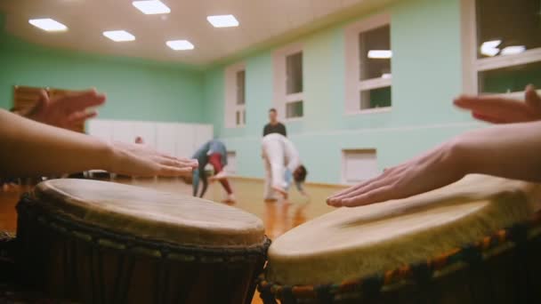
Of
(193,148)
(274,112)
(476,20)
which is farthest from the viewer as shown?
(193,148)

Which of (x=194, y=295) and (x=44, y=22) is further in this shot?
(x=44, y=22)

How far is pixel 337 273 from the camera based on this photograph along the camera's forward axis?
0.52m

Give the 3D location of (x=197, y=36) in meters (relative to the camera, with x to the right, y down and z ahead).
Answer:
(-1.36, -2.13, 6.57)

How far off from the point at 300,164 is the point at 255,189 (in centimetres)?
174

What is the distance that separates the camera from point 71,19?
13.8 ft

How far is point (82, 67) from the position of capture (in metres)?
8.80

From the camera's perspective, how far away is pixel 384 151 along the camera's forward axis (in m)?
5.20

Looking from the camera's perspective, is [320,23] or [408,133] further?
[320,23]

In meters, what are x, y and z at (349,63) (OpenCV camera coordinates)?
(1.34, -1.50, 6.03)

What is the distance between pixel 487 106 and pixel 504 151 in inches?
8.8

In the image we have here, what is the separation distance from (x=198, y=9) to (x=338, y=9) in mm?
2229

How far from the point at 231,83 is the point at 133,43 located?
312cm

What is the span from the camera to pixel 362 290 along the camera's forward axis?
491 millimetres

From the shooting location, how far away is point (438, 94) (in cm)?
465

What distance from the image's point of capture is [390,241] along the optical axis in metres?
0.49

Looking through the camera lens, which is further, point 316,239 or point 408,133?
point 408,133

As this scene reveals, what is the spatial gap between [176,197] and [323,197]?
362cm

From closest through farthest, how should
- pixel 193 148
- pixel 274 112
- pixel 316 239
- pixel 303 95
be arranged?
1. pixel 316 239
2. pixel 274 112
3. pixel 303 95
4. pixel 193 148

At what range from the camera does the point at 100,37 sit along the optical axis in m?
6.49

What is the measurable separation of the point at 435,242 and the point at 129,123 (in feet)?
30.5

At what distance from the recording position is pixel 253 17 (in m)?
5.56

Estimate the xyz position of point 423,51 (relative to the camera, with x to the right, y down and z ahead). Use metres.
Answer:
(2.07, -1.37, 4.81)
